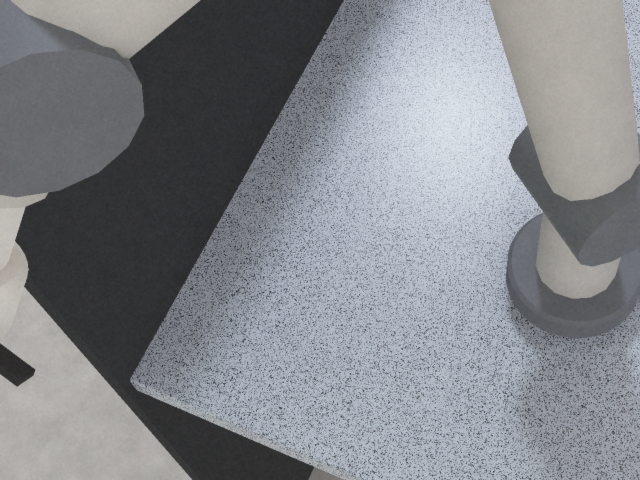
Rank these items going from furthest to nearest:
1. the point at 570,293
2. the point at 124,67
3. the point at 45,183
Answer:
the point at 570,293, the point at 45,183, the point at 124,67

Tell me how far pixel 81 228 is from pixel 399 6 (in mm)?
531

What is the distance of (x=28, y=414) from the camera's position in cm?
194.2

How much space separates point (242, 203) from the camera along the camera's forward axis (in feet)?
3.546

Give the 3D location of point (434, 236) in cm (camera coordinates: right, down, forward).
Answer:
(11.7, -0.4, 103.4)

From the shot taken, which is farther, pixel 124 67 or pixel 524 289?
pixel 524 289

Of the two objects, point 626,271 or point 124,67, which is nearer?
point 124,67

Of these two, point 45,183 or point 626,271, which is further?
point 626,271

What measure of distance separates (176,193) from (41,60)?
0.518 m

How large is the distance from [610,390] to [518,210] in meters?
0.208

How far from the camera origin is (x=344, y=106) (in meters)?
1.125

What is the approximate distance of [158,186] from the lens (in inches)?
36.29

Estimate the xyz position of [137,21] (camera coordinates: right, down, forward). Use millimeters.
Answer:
(-83, -99, 457)

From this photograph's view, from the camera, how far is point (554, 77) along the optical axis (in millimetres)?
616

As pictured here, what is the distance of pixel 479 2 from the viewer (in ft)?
3.843

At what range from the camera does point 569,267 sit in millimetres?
896

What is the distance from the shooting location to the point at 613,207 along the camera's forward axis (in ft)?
2.513

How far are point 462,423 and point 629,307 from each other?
189 millimetres

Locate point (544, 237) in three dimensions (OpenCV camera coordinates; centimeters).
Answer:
(19.9, -0.2, 89.7)

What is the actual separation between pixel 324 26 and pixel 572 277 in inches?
17.38

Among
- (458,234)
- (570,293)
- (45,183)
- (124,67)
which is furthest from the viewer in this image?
(458,234)

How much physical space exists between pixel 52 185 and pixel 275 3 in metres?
0.561

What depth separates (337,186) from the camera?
1.076m
